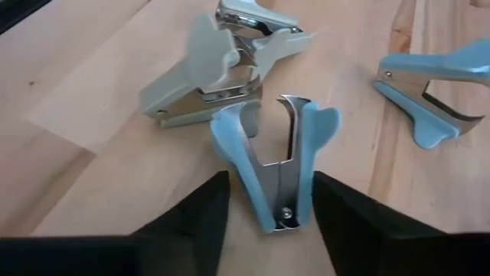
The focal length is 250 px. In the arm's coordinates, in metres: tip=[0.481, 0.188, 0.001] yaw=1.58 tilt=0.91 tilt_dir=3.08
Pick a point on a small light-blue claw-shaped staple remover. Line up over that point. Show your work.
Small light-blue claw-shaped staple remover: at (277, 165)
Spot straight below the gripper: (273, 179)
Error right in the picture ~ -0.001 m
Error up in the picture ~ 0.000 m
Picture right, in the arm's axes = (cos(yaw), sin(yaw)) = (cos(1.58), sin(1.58)) = (-0.009, 1.000)
Picture up, in the arm's axes = (-sin(yaw), cos(yaw)) = (-1.000, -0.009)
Move = error right * picture right + error up * picture up = -0.001 * (-0.009, 1.000) + 0.000 * (-1.000, -0.009) = (0.000, -0.001) m
Goal = tip + move = (0.481, 0.188) + (0.000, -0.001) = (0.481, 0.187) m
Length of the move = sqrt(0.000**2 + (-0.001)**2) = 0.001 m
Lined up to begin with (within 0.02 m)? 0.001 < 0.02, so yes
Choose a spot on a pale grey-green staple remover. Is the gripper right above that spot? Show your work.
Pale grey-green staple remover: at (218, 73)
Spot straight below the gripper: (273, 179)
Error right in the picture ~ -0.025 m
Error up in the picture ~ 0.021 m
Picture right, in the arm's axes = (cos(yaw), sin(yaw)) = (cos(1.58), sin(1.58)) = (-0.009, 1.000)
Picture up, in the arm's axes = (-sin(yaw), cos(yaw)) = (-1.000, -0.009)
Move = error right * picture right + error up * picture up = -0.025 * (-0.009, 1.000) + 0.021 * (-1.000, -0.009) = (-0.021, -0.025) m
Goal = tip + move = (0.481, 0.188) + (-0.021, -0.025) = (0.460, 0.163) m
Length of the move = sqrt((-0.021)**2 + (-0.025)**2) = 0.033 m
Lined up (within 0.02 m)? 0.033 >= 0.02, so no
